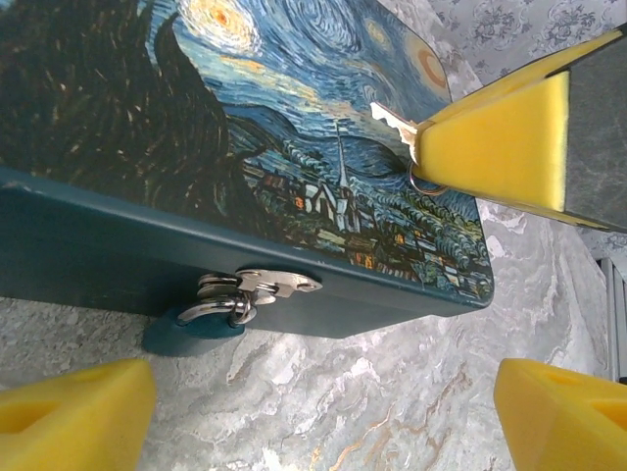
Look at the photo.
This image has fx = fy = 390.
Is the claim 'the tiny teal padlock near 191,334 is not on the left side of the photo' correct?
no

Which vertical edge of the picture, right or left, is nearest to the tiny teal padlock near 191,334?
left

